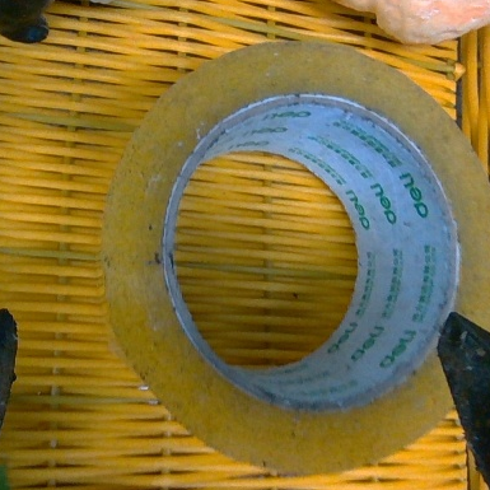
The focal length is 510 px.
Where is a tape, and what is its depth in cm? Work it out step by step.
Pixel: (322, 106)
Opposite edges: (200, 436), (401, 73)
Apparent span = √((401 − 200)² + (436 − 73)²) = 415 px
Actual span ≈ 10.7 cm
Depth = focal length × actual span ÷ apparent span = 510 × 10.7 ÷ 415 = 13.1 cm
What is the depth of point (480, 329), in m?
0.092
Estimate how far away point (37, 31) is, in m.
0.163
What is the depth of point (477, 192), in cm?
13.7
